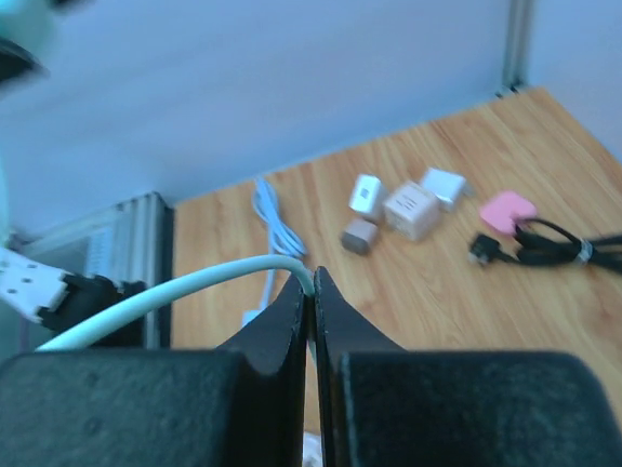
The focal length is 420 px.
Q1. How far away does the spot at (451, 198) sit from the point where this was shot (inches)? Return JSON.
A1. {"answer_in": 23.8}

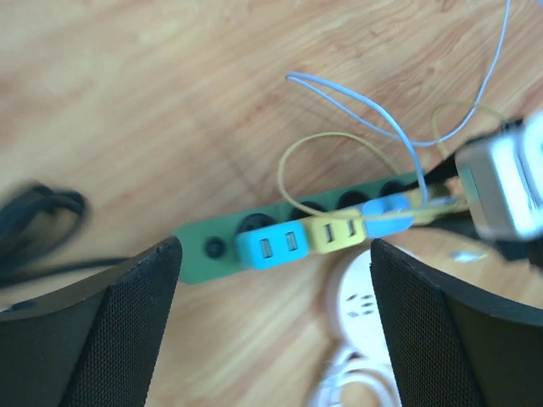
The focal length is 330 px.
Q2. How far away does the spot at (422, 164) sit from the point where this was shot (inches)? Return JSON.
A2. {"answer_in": 14.2}

